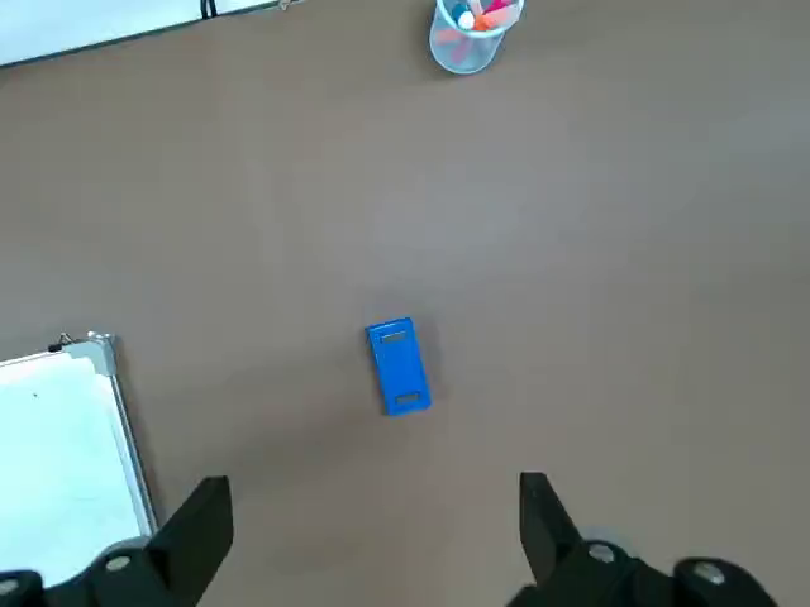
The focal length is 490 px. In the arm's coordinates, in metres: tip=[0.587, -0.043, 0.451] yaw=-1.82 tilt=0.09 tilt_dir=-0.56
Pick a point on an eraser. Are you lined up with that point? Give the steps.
Eraser: at (399, 364)
Where the gripper would land: (391, 342)
Offset right in the image ~ 0.009 m
Offset up in the image ~ -0.027 m
Image right, in the arm's axes = (cos(yaw), sin(yaw)) = (cos(-1.82), sin(-1.82)) = (-0.247, -0.969)
Image up, in the arm's axes = (-sin(yaw), cos(yaw)) = (0.969, -0.247)
Move = offset right * image right + offset up * image up = 0.009 * (-0.247, -0.969) + (-0.027) * (0.969, -0.247) = (-0.028, -0.002) m
New position = tip + move = (0.587, -0.043) + (-0.028, -0.002) = (0.559, -0.045) m
Distance to move = sqrt((-0.028)**2 + (-0.002)**2) = 0.028 m
Lined up (within 0.02 m)? 0.028 >= 0.02, so no
